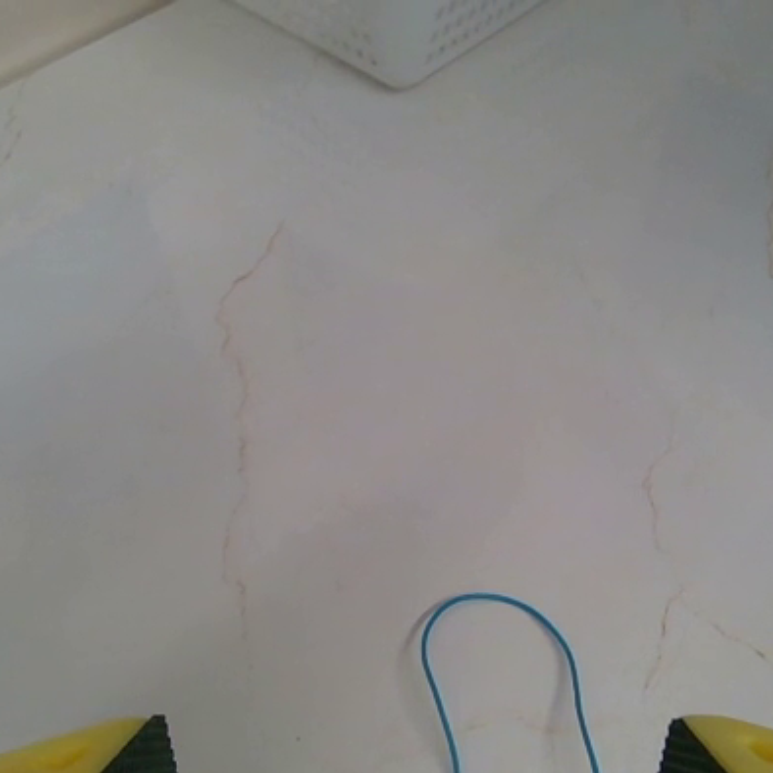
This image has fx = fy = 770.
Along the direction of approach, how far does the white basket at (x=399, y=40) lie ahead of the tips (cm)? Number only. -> 39.8
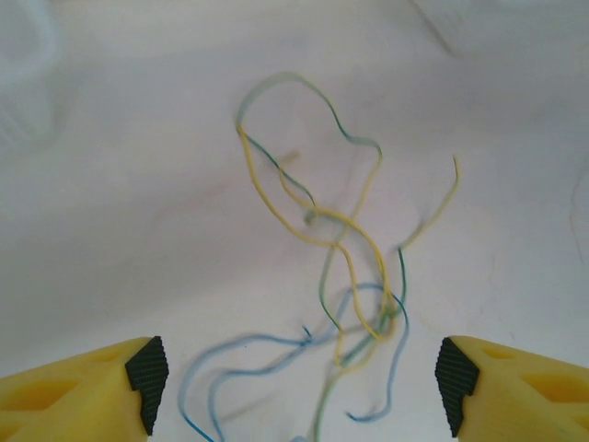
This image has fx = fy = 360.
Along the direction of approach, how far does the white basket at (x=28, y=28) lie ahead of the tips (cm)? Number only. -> 22.3
